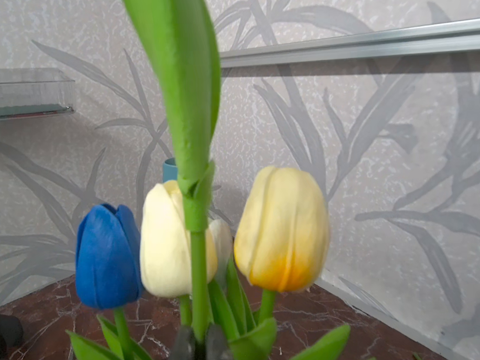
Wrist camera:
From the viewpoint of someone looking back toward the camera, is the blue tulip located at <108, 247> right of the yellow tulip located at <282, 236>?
yes
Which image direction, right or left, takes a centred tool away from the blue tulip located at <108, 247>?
right
